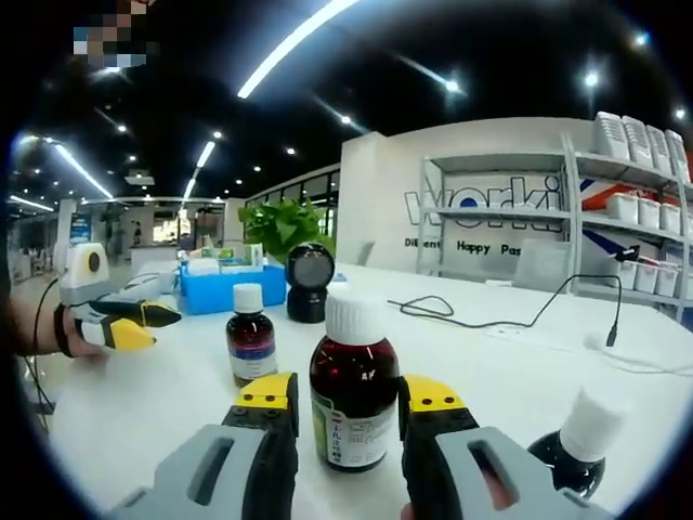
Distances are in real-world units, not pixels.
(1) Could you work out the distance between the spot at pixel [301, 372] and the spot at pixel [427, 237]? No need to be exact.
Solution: 2.7 metres
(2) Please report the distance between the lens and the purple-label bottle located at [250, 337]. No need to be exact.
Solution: 0.2 metres
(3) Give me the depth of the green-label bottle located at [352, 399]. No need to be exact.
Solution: 0.1 metres
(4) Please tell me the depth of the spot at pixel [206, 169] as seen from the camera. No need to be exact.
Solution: 4.4 metres
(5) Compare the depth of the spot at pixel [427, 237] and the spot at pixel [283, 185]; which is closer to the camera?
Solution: The spot at pixel [427, 237]
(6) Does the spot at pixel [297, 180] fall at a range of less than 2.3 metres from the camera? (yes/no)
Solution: No
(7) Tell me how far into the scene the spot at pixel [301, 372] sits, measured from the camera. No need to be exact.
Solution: 0.2 metres
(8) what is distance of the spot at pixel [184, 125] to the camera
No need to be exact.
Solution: 2.4 metres
